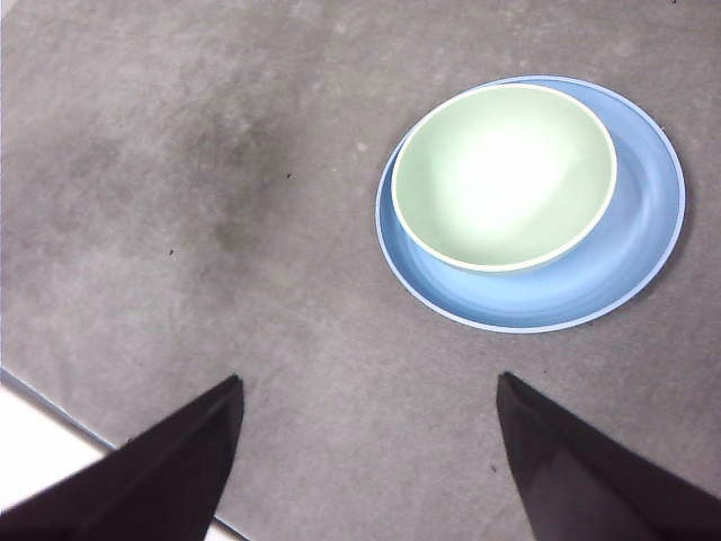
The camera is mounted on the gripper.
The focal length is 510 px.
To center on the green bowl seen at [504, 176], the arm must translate right.
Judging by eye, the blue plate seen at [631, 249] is 33.2 cm from the camera.
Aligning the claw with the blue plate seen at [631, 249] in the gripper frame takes 17.0 cm right and 3.6 cm down.
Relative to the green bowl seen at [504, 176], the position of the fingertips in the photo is lower.
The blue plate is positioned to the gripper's right.
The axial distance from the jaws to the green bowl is 28.0 cm.
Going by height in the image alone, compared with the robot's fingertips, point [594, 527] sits lower.
